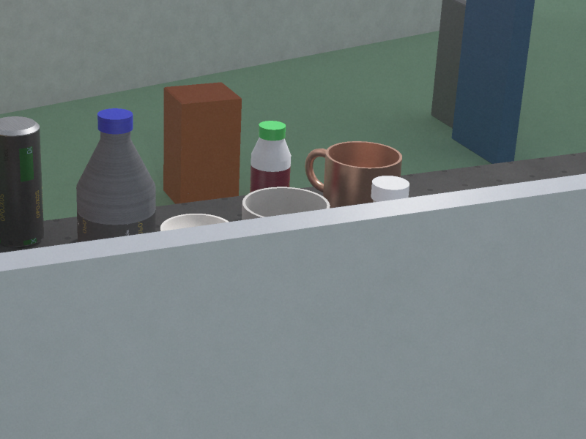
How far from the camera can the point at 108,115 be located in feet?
3.346

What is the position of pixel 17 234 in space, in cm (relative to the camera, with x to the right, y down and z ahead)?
(-29.3, 1.6, 127.2)

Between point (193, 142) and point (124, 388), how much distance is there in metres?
3.084

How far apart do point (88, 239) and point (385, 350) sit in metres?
0.430

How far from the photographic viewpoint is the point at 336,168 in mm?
1356

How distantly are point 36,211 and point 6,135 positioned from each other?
3.69 inches

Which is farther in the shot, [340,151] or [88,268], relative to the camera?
[340,151]

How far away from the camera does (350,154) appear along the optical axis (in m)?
1.423

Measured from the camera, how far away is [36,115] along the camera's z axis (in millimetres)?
4518

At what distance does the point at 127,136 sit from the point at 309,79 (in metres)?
4.118

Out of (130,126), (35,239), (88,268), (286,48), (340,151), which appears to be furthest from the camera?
(286,48)

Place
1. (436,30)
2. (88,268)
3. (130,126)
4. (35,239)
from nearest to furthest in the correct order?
(88,268)
(130,126)
(35,239)
(436,30)

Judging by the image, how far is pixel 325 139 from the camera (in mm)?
4424

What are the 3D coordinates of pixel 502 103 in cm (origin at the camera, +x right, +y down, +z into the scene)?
(72.7, -40.3, 415.5)

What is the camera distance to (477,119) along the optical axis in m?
4.309

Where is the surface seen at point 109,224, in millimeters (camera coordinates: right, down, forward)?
(-158, 5, 1029)

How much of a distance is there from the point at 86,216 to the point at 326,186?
0.410m

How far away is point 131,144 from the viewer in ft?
3.390

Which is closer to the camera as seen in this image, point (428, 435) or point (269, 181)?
point (428, 435)

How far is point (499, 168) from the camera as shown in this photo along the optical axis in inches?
61.93

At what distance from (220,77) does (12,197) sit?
385.3cm

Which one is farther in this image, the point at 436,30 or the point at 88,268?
the point at 436,30

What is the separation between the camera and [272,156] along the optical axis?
1.331m
